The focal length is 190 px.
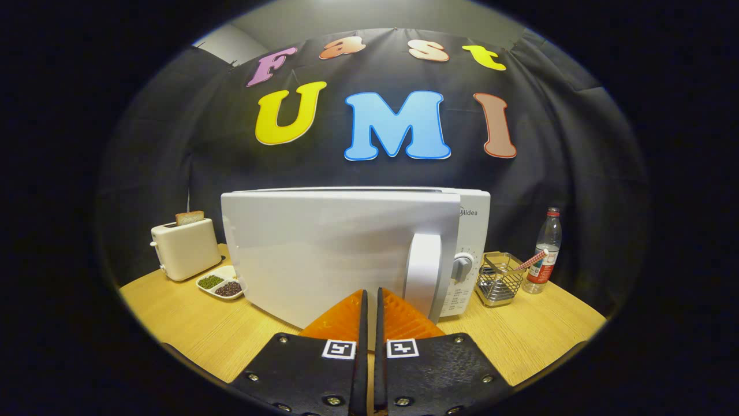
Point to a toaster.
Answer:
(185, 248)

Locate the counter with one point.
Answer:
(191, 329)

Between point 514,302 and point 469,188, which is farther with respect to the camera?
point 469,188

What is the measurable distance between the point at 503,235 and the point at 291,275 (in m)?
0.673

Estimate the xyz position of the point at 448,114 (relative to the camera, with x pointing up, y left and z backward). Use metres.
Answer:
(0.374, -0.239, -0.498)

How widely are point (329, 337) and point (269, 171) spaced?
662 millimetres

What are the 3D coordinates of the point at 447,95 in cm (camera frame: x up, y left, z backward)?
(47.2, -25.0, -48.8)

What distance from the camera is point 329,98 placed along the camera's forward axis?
532 millimetres

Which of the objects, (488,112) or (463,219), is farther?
(488,112)

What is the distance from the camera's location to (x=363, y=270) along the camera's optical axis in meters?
0.145

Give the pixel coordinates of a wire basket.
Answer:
[497, 279]

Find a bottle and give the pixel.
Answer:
(545, 252)

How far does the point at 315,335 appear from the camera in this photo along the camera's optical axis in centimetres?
7.5

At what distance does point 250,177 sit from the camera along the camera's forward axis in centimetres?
58.4

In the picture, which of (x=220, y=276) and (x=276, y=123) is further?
(x=276, y=123)

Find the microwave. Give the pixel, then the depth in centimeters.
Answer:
(346, 248), 14.5 centimeters

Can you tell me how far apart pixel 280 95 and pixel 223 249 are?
72.8 cm

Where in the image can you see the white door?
(323,248)

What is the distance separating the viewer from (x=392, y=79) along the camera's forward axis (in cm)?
50.1

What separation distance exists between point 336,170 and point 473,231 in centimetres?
46.1

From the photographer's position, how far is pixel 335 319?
0.093 metres

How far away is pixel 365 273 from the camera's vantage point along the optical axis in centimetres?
14.5

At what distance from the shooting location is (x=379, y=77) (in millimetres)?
505
